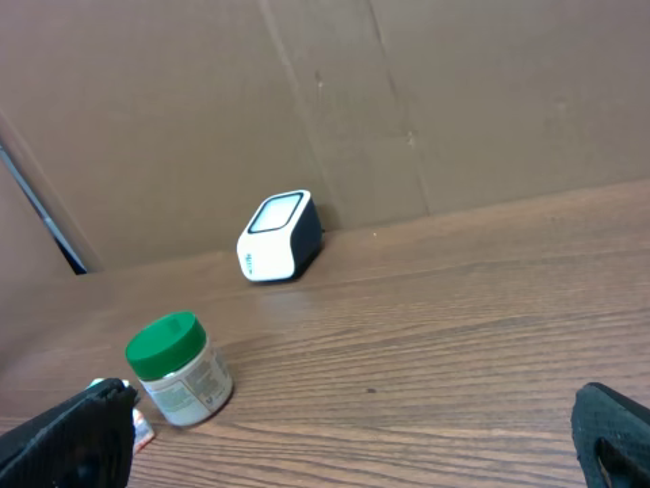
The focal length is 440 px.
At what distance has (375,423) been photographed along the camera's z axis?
0.330 metres

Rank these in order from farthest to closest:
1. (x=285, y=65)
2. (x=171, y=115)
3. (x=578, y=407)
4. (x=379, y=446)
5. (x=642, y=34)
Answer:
1. (x=171, y=115)
2. (x=285, y=65)
3. (x=642, y=34)
4. (x=379, y=446)
5. (x=578, y=407)

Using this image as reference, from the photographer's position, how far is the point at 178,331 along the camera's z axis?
0.397 meters

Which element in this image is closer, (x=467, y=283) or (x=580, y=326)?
(x=580, y=326)

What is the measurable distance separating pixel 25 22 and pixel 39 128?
19.5 cm

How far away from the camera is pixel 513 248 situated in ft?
1.544

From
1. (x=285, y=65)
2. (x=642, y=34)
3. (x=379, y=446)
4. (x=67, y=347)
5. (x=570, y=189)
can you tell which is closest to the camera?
(x=379, y=446)

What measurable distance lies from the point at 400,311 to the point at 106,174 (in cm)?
69.4

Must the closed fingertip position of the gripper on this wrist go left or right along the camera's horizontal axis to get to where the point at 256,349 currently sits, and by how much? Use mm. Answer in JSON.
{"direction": "left", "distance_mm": 81}

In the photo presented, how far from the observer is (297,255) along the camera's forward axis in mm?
597

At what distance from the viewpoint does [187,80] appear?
70.1 cm

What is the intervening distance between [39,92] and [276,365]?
742 millimetres

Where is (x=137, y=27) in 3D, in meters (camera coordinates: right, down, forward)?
(-0.284, -0.330, 0.693)

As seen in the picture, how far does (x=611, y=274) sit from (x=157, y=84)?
27.39 inches

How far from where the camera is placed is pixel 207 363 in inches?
15.82

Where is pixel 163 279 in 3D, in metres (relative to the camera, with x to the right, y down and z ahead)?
(-0.280, 0.063, 0.796)

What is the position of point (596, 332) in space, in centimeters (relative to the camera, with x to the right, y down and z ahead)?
(21.2, 6.9, 32.3)

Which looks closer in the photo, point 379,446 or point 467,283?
point 379,446

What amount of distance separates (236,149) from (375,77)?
0.873 ft

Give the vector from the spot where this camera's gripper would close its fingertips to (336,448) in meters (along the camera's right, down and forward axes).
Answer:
(0.001, 0.116, 0.229)

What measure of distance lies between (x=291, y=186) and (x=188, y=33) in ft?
0.877

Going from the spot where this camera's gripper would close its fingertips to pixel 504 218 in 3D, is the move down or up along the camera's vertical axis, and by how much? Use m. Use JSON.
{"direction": "up", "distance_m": 0.066}

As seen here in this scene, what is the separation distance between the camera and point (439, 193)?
617 millimetres

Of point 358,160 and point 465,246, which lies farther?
point 358,160

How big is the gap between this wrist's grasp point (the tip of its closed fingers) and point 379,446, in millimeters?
244

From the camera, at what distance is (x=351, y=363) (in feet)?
1.322

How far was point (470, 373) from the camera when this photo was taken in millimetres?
337
